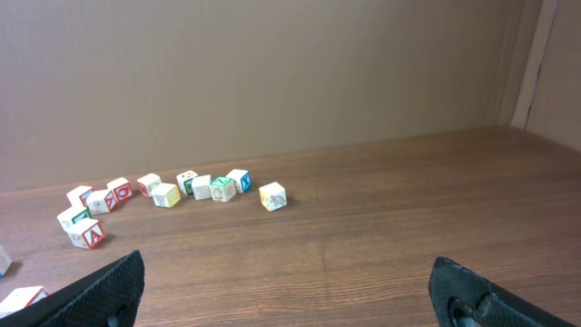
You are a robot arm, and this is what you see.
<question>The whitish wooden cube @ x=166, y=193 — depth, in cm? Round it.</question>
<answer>~48 cm</answer>
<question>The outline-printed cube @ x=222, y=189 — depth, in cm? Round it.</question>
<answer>~48 cm</answer>
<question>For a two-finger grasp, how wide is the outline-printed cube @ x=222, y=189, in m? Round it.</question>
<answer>~0.04 m</answer>
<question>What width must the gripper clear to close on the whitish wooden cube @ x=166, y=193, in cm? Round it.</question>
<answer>~4 cm</answer>
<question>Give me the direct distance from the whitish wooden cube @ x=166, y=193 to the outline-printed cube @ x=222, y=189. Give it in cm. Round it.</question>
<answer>~9 cm</answer>
